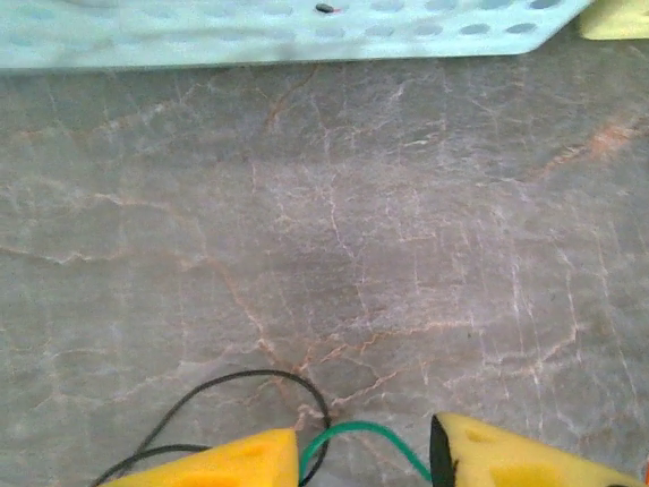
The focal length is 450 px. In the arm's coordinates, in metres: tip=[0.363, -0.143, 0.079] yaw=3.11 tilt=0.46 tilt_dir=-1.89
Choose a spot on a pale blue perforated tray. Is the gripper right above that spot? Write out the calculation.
Pale blue perforated tray: at (43, 33)
Going straight down, the gripper lands at: (338, 367)
Gap right in the picture ≈ -0.079 m
Gap up in the picture ≈ 0.100 m
Picture right, in the arm's axes = (cos(yaw), sin(yaw)) = (cos(3.11), sin(3.11)) = (-1.000, 0.032)
Picture up, in the arm's axes = (-sin(yaw), cos(yaw)) = (-0.032, -1.000)
Move = gap right × picture right + gap up × picture up = -0.079 × (-1.000, 0.032) + 0.100 × (-0.032, -1.000) = (0.076, -0.103) m
Goal = tip + move = (0.363, -0.143) + (0.076, -0.103) = (0.439, -0.246) m
Length of the move = √(0.076² + (-0.103)²) = 0.128 m
Lined up (within 0.02 m)? 0.128 ≥ 0.02, so no
